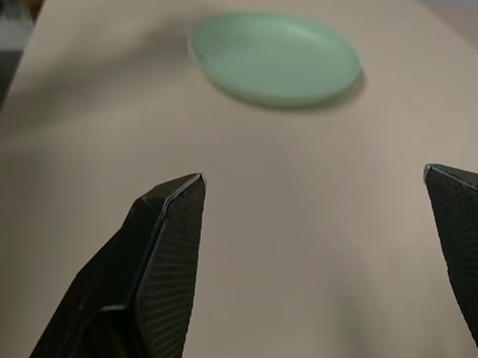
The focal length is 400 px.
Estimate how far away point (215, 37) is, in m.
0.481
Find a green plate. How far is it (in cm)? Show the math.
Pixel: (269, 60)
Edge pixels: (197, 60), (358, 60)
Size in the image = 358 − 197 = 161 px
Physical size ≈ 19.0 cm
Distance = focal length × physical size / size in the image = 400 × 19.0 / 161 = 47.2 cm
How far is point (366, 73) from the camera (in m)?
0.478
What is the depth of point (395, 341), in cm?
23.2
